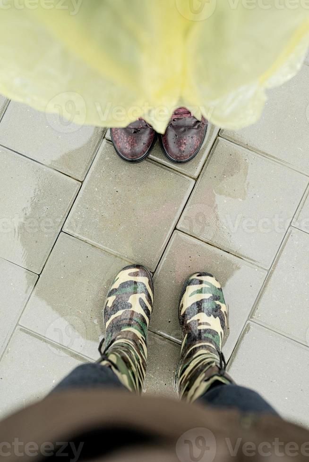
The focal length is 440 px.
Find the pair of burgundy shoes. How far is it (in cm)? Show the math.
Pixel: (170, 142)
Edge pixels: (113, 144), (205, 133)
Apparent size = √((205 - 113)² + (144 - 133)²) = 93 px
Physical size ≈ 21.8 cm
Depth = focal length × physical size / apparent size = 440 × 21.8 / 93 = 103.1 cm
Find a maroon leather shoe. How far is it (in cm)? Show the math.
Pixel: (183, 136)
Edge pixels: (173, 161), (191, 114)
Apparent size = √((191 - 173)² + (161 - 114)²) = 50 px
Physical size ≈ 11.9 cm
Depth = focal length × physical size / apparent size = 440 × 11.9 / 50 = 104.7 cm
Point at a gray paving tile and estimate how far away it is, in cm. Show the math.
Pixel: (129, 207)
Edge pixels: (72, 209), (184, 203)
Apparent size = √((184 - 72)² + (209 - 203)²) = 112 px
Physical size ≈ 27.9 cm
Depth = focal length × physical size / apparent size = 440 × 27.9 / 112 = 109.6 cm
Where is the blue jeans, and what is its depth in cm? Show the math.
Pixel: (208, 399)
Edge pixels: (64, 378), (276, 412)
Apparent size = √((276 - 64)² + (412 - 378)²) = 215 px
Physical size ≈ 36.5 cm
Depth = focal length × physical size / apparent size = 440 × 36.5 / 215 = 74.7 cm
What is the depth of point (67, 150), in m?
1.085
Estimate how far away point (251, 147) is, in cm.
108.1
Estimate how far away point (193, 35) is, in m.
0.586
